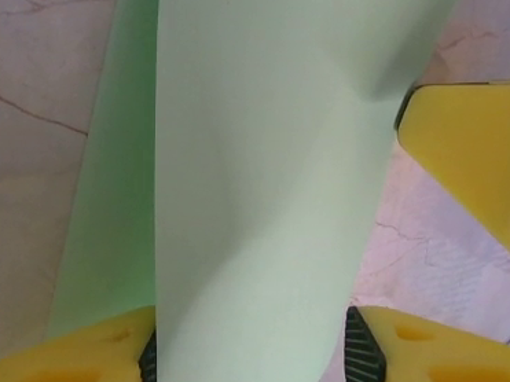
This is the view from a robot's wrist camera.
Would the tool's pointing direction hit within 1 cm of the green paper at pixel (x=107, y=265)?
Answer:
No
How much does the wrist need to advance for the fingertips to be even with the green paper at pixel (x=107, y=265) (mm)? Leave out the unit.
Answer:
6
